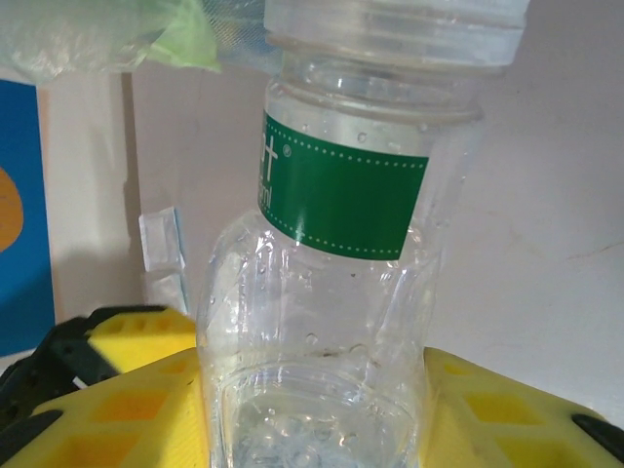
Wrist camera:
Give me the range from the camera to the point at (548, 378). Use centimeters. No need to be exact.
29 centimeters
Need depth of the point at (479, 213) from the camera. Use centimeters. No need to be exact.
32 centimeters
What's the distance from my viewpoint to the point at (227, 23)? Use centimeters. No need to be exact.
26 centimeters
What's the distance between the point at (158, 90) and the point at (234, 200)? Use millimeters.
257 millimeters
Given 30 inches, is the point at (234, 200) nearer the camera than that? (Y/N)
Y
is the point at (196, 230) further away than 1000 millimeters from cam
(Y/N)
N
